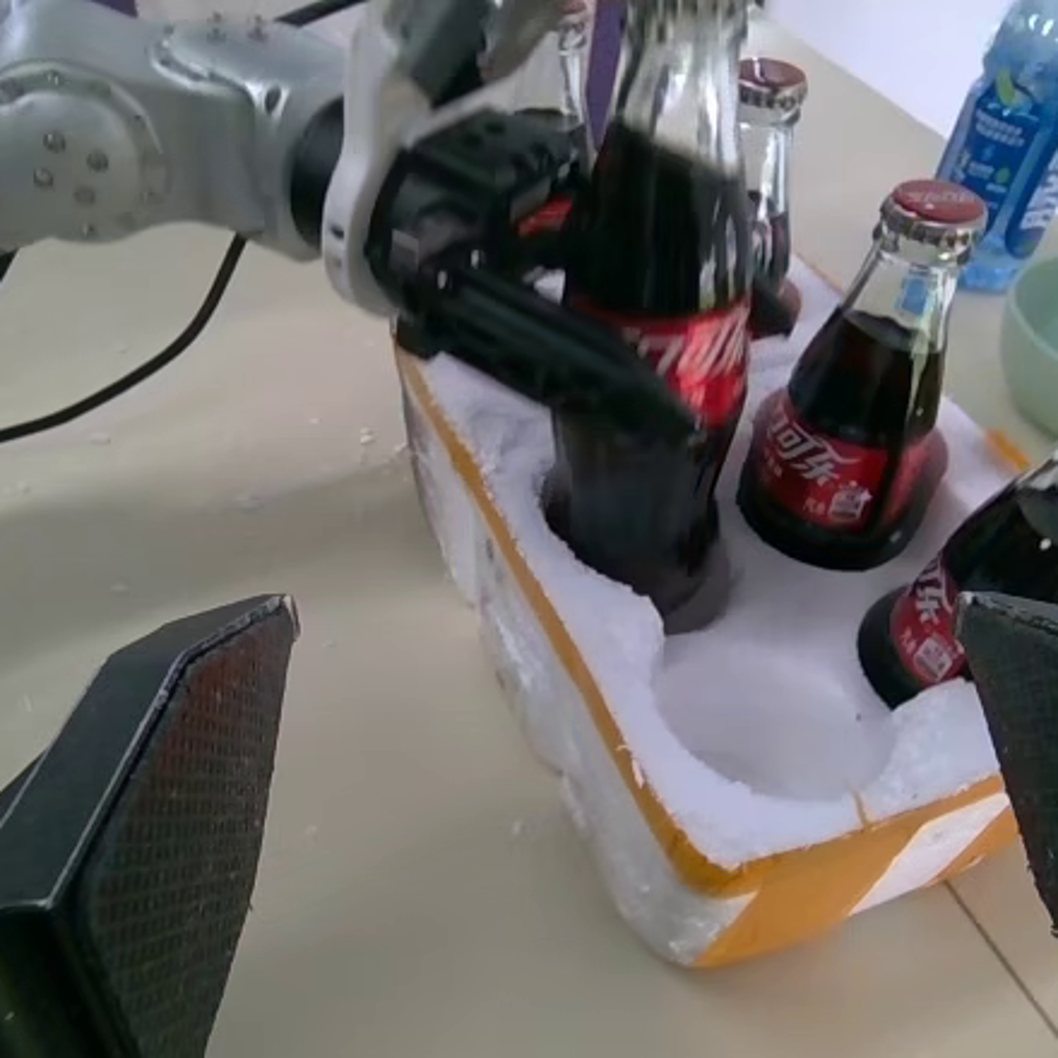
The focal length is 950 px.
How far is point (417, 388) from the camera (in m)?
0.350
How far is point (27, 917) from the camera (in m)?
0.056
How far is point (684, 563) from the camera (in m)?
0.300
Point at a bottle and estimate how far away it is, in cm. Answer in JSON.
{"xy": [845, 462], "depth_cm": 30.7}
